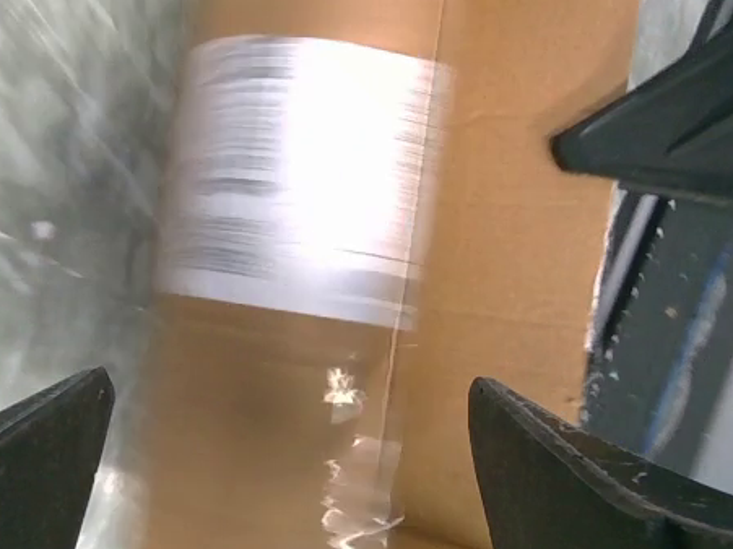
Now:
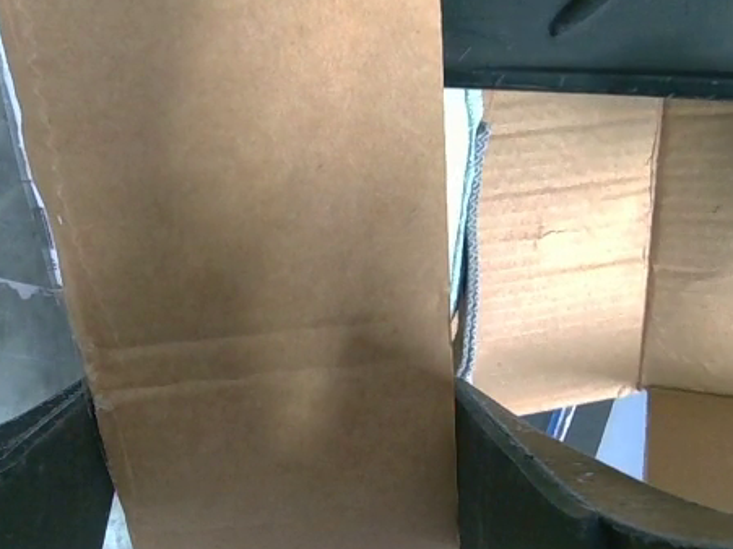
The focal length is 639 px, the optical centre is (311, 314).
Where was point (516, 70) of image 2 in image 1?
moved
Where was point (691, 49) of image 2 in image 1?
moved
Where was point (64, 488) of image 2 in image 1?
on the gripper
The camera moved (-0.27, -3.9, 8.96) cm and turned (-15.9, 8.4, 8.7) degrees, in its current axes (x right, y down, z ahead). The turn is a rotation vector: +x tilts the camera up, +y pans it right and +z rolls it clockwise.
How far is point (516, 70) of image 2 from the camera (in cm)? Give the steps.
In image 1: it moved, so can't triangulate
Estimated depth ≈ 11.7 cm
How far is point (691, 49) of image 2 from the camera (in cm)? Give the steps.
In image 1: it moved, so can't triangulate
Estimated depth ≈ 10.8 cm
